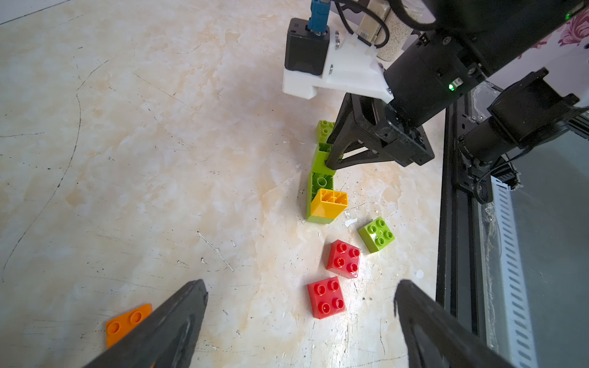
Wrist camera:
camera-to-orange brick @ 127,321 distance - 17.9 centimeters
range to the green brick @ 376,235 - 26.3 centimeters
the green brick @ 376,235 grip opening - 3.7 centimeters
